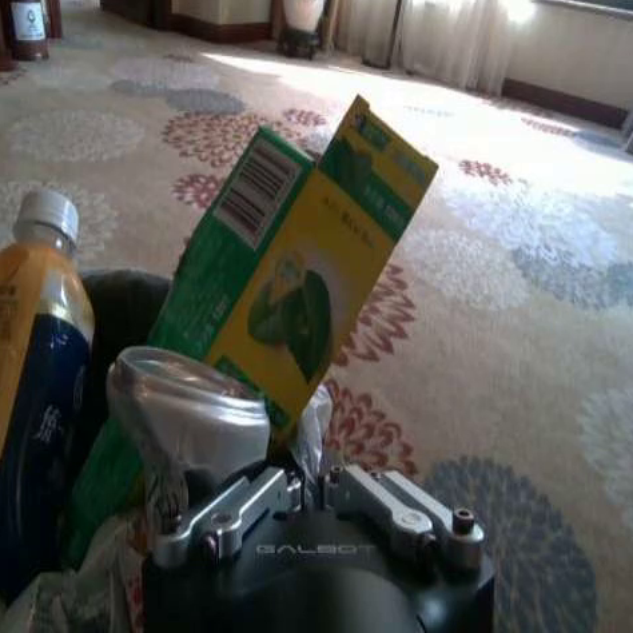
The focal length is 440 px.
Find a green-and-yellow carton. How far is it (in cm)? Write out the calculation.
Location: (291, 246)
Edge pixels: (210, 210), (365, 298)
Apparent size = sqrt((365 - 210)**2 + (298 - 210)**2) = 178 px
True size ~ 6.6 cm
Depth = focal length * true size / apparent size = 440 * 6.6 / 178 = 16.3 cm
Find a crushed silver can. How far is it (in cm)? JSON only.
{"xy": [190, 418], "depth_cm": 13.6}
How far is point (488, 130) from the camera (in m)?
2.243
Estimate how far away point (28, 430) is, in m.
0.169
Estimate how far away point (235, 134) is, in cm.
169.3
